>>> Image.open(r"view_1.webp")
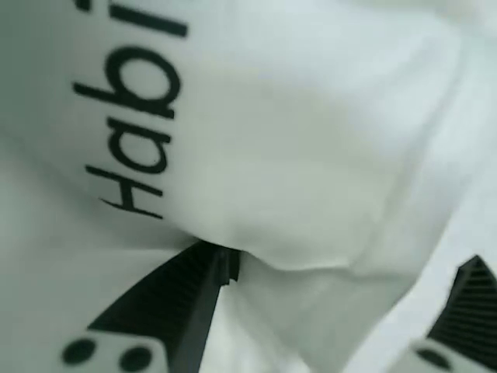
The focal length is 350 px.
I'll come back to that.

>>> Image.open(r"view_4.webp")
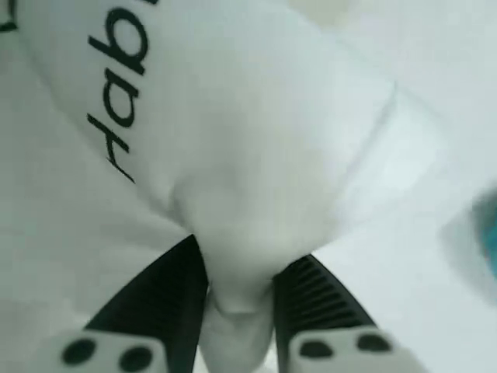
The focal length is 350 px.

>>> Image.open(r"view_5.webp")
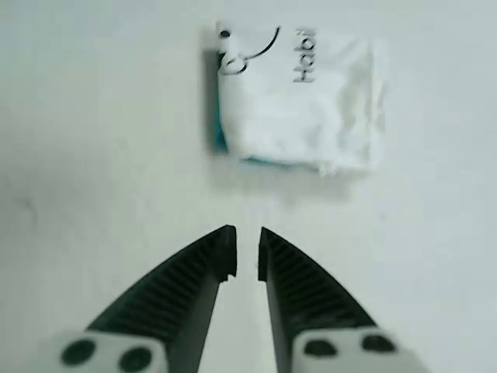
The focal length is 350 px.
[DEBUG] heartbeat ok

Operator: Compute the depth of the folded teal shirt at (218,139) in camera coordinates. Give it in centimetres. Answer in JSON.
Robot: {"estimate_cm": 33.6}
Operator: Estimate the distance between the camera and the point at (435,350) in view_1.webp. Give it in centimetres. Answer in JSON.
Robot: {"estimate_cm": 7.8}
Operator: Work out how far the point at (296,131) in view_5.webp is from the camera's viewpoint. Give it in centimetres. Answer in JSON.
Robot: {"estimate_cm": 29.7}
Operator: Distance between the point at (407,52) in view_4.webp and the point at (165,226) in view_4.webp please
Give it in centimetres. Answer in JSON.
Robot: {"estimate_cm": 12.5}
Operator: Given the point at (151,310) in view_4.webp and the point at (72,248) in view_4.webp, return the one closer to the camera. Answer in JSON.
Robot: {"estimate": "point at (151,310) in view_4.webp"}
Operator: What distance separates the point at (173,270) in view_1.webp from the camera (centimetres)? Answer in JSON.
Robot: {"estimate_cm": 11.1}
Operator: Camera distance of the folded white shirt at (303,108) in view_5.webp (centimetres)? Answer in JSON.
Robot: {"estimate_cm": 30.3}
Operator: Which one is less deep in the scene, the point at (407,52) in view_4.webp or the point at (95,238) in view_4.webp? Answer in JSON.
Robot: {"estimate": "point at (407,52) in view_4.webp"}
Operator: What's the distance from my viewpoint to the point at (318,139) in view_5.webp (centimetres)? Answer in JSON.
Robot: {"estimate_cm": 29.9}
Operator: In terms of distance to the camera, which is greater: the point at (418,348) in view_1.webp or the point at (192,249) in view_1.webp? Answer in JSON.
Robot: {"estimate": "point at (192,249) in view_1.webp"}
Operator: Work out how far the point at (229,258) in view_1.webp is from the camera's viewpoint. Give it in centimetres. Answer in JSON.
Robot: {"estimate_cm": 13.2}
